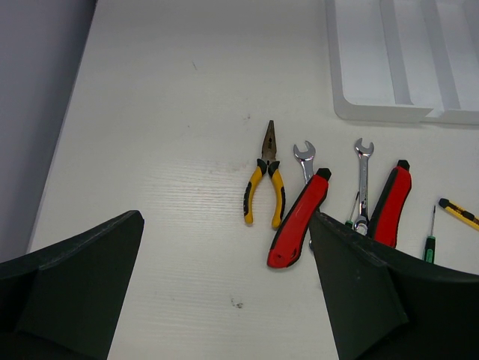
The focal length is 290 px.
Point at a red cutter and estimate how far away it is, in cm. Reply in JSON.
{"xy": [299, 217], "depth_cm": 38.1}
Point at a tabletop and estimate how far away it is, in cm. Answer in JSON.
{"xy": [165, 112], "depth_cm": 45.9}
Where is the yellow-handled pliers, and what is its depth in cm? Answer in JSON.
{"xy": [278, 188], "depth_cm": 40.8}
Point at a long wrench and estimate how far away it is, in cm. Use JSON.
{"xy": [364, 176], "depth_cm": 42.6}
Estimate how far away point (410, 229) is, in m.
0.405
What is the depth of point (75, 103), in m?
0.462
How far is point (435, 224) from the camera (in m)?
0.408
